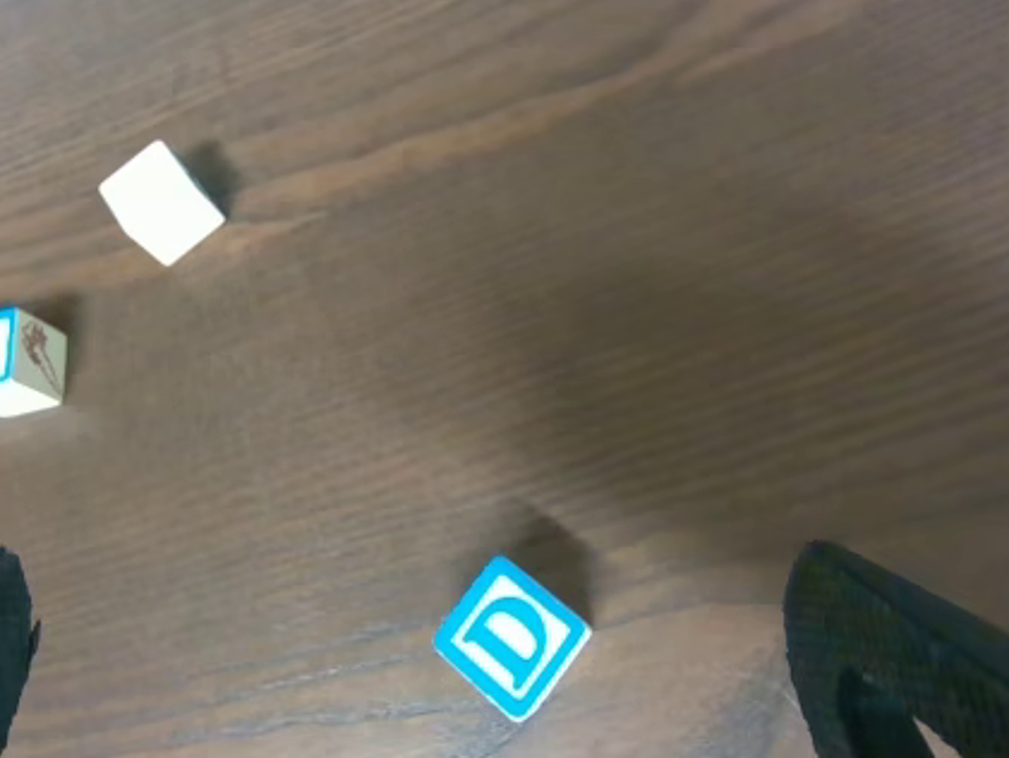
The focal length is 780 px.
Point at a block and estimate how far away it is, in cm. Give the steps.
Location: (511, 636)
Edge pixels: (462, 600), (557, 678)
Size in the image = √((557 − 462)² + (678 − 600)²) = 123 px
Real size ≈ 3.0 cm
Distance from the camera = focal length × real size ÷ size in the image = 780 × 3.0 ÷ 123 = 19.0 cm
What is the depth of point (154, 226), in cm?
29.2
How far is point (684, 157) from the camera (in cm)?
26.9
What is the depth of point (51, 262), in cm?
32.9
